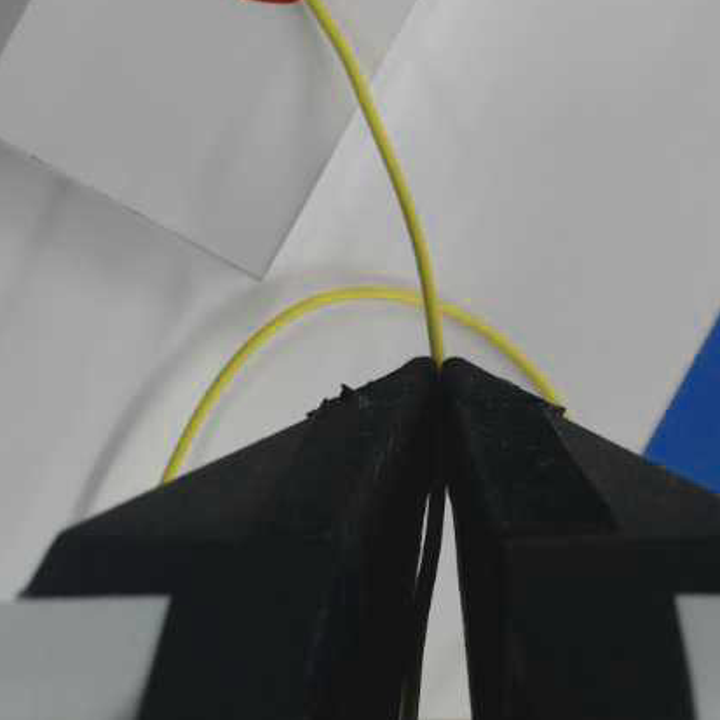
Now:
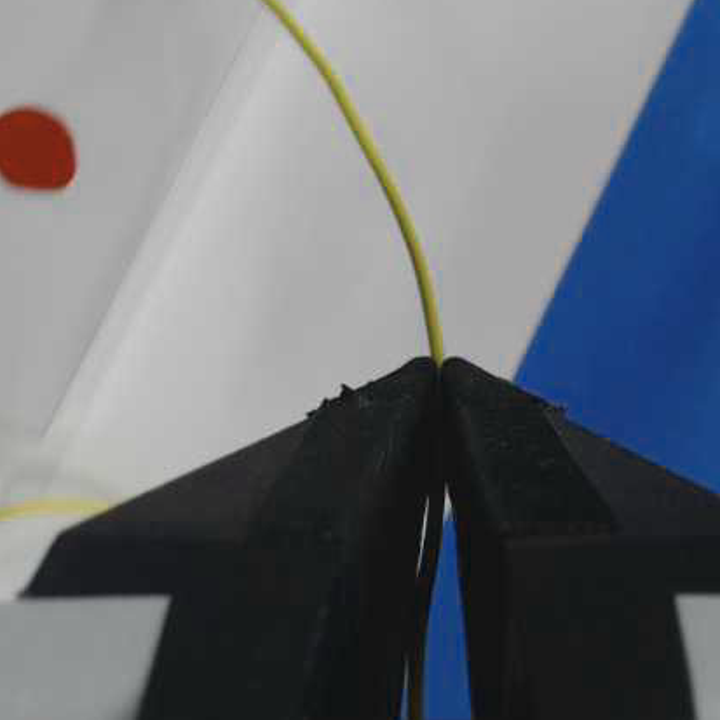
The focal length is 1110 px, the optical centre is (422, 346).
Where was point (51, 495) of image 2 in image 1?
[267, 345]
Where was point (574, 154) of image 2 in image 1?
out of view
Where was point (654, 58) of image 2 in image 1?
out of view
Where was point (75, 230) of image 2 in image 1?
[313, 53]
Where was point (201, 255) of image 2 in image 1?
[432, 93]
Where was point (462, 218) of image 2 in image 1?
[709, 69]
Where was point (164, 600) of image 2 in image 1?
on the gripper
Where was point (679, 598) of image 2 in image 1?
on the gripper
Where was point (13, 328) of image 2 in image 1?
[242, 158]
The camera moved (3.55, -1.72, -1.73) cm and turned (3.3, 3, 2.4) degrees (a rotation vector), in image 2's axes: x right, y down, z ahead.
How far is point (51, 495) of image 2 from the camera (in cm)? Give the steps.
Same point in image 1: (267, 345)
Lens distortion: small
With the camera's turn undone = (267, 345) rotated by (-3.3, -3, -2.4) degrees = (208, 417)
Shift in x = 208 - 51 = 157 px
Pixels from centre = 208 - 422 = -214 px
Depth = (focal length * move right - pixels from centre * move ahead) / shift = (1110 * 3.55 - (-214) * (-1.73)) / 157 = (3940.5 - 370.22) / 157 = 3570.28 / 157 = 22.7 cm
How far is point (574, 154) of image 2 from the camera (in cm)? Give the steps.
Same point in image 1: out of view, so can't triangulate
Estimated depth: about 25.8 cm
